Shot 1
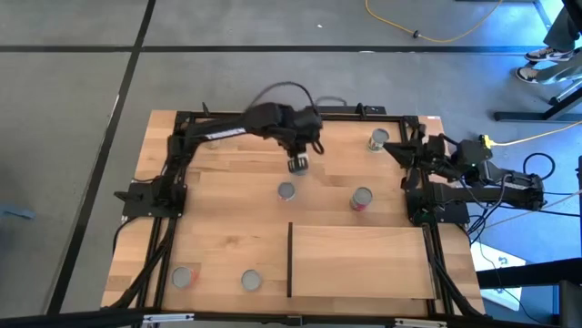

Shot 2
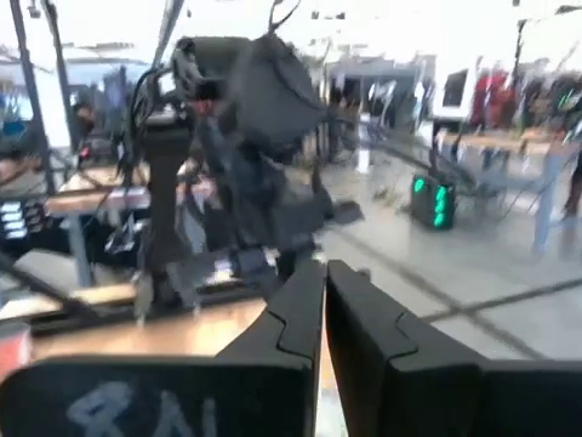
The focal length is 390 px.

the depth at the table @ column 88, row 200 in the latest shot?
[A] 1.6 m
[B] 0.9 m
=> A
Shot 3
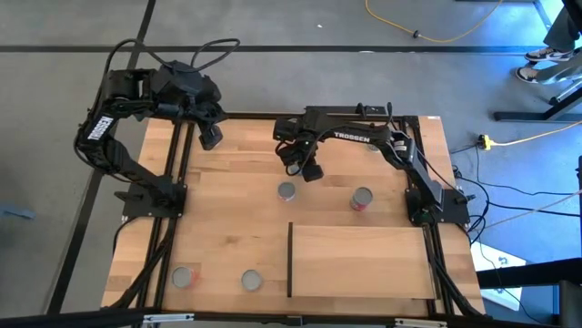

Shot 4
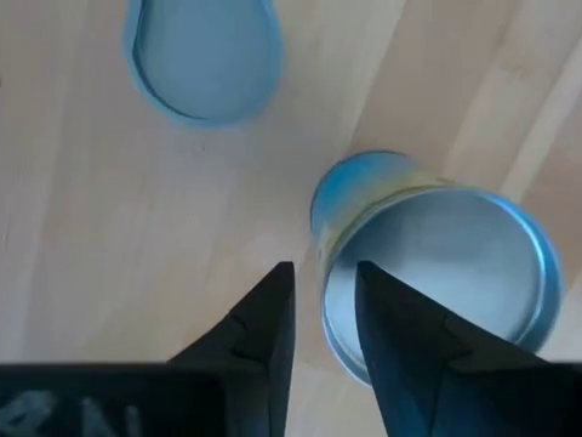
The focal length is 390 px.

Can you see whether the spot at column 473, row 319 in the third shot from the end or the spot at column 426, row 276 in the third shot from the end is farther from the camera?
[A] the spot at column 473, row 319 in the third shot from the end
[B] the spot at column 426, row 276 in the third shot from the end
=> B
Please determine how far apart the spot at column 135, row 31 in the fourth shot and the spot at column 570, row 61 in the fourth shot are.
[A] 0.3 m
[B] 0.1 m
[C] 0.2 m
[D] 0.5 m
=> C
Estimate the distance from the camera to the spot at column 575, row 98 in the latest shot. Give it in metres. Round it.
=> 0.2 m
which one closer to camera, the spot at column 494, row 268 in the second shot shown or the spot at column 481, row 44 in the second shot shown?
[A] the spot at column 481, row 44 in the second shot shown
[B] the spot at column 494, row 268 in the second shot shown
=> B
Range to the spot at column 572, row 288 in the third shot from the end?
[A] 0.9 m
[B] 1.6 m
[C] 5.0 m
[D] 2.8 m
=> D
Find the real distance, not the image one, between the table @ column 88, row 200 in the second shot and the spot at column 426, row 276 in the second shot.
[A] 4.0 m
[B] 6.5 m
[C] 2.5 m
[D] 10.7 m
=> C
